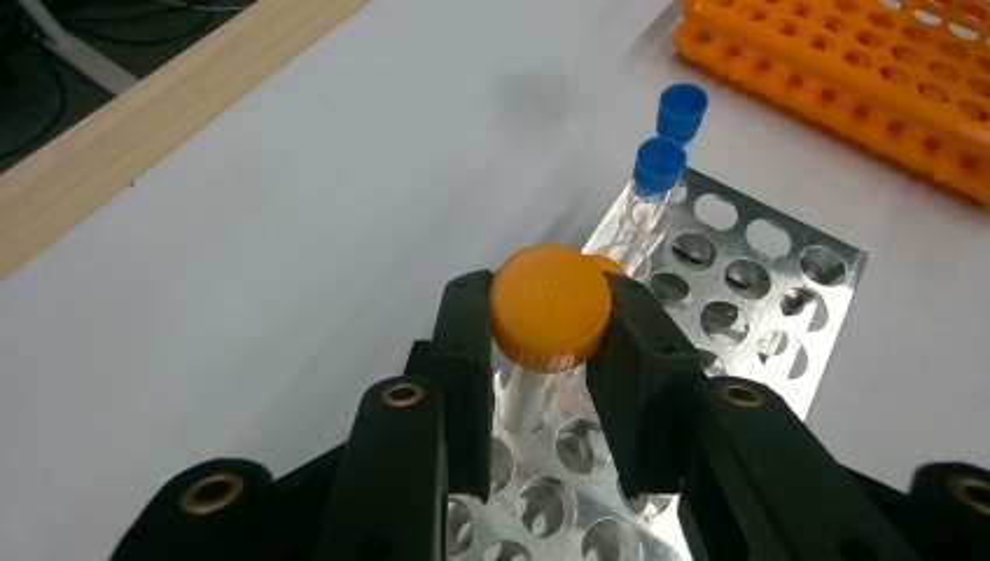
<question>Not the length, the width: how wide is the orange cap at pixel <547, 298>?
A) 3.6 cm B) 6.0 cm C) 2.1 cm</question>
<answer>C</answer>
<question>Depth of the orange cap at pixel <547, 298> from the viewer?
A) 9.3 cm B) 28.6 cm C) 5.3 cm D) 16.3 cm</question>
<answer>A</answer>
